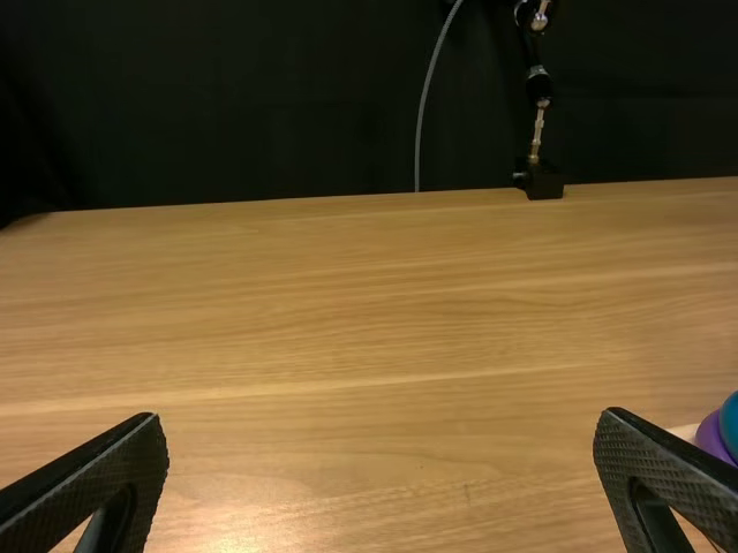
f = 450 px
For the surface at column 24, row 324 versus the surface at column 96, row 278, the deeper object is the surface at column 96, row 278.
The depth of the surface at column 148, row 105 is 0.616 metres.
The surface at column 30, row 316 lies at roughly 0.387 metres from the camera.
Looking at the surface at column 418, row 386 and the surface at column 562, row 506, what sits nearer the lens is the surface at column 562, row 506.
